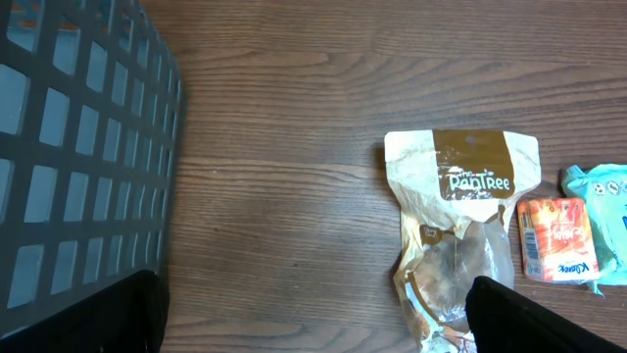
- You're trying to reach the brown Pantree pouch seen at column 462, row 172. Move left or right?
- Right
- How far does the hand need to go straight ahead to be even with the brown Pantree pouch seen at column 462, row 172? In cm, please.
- 17.8cm
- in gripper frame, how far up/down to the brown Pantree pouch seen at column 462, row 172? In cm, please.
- Down by 4.4cm
